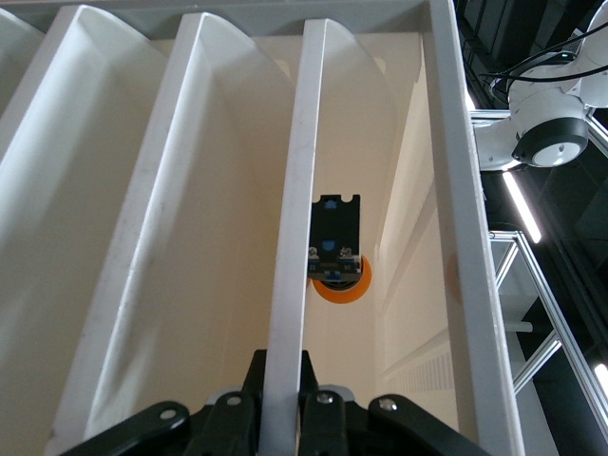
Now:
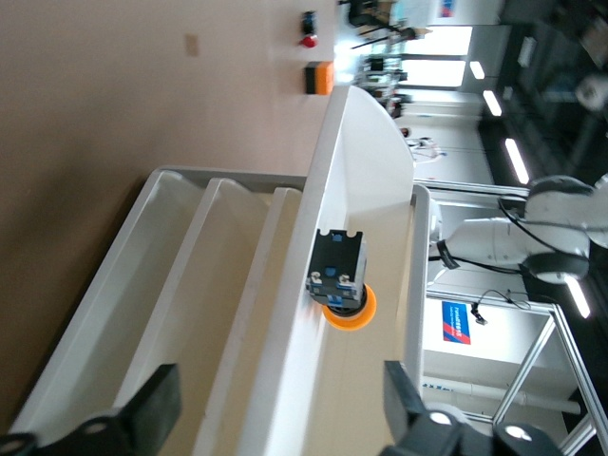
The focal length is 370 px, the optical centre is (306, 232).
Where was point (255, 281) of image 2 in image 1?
[153, 163]
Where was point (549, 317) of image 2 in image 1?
[512, 244]
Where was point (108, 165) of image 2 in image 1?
out of view
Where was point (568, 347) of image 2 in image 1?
[532, 269]
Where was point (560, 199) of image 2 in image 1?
[554, 91]
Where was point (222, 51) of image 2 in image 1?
out of view
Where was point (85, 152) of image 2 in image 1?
out of view
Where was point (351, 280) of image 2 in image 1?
moved
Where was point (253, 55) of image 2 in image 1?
out of view
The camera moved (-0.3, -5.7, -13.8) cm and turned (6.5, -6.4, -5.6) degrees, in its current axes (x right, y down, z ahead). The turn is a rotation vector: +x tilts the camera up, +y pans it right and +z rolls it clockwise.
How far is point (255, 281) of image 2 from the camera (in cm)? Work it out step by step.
Match in image 1: (153, 163)
Lens distortion: small
Without the rotation = (153, 163) rotated by (-6.5, 6.4, 5.6) degrees = (206, 196)
Disparity in y = 196 − 281 = -85 px
Pixels from centre = 196 − 232 = -36 px
Depth = (focal length × move down − pixels from centre × move ahead) ÷ disparity = (370 × (-5.7) − (-36) × (-13.8)) ÷ (-85) = (-2109 − 496.8) ÷ (-85) = -2605.8 ÷ (-85) = 30.7 cm
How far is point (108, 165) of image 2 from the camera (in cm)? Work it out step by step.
Match in image 1: out of view, so can't triangulate
Depth by eye ≈ 33.6 cm
